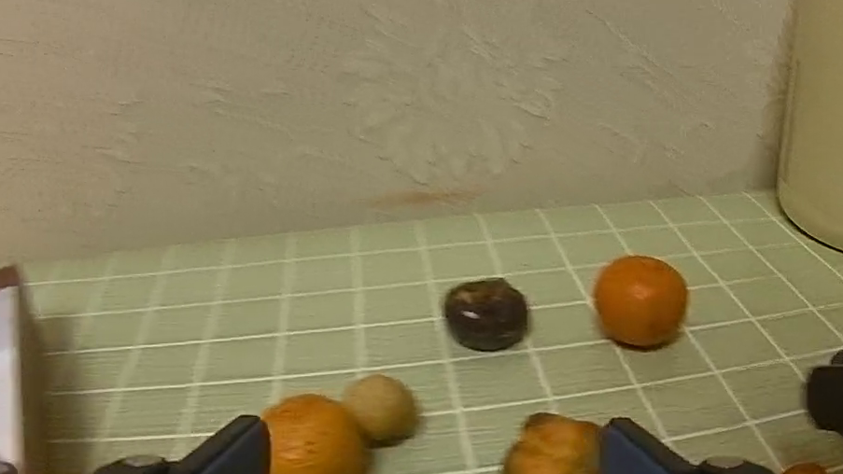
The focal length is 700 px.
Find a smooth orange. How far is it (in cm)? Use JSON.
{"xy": [639, 293], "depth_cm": 29.2}
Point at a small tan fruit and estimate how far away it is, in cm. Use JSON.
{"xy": [550, 470], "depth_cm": 20.8}
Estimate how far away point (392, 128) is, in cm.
42.9
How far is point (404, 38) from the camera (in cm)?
40.4
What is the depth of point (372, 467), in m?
0.250
